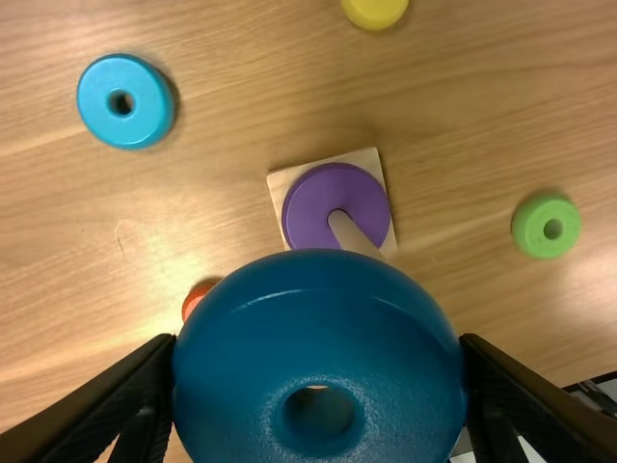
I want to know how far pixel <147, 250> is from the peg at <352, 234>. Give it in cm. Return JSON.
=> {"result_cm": 16.8}
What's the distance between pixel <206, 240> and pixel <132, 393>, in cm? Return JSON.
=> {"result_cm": 23.6}
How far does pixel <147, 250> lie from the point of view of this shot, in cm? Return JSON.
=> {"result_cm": 29.3}
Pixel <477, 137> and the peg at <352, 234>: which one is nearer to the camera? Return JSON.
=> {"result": "peg at <352, 234>"}
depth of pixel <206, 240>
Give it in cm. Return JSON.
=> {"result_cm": 29.6}
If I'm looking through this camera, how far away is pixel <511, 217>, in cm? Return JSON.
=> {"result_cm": 31.7}
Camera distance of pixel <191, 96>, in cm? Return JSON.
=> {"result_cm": 27.2}
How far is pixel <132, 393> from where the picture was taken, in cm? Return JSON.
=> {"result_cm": 6.6}
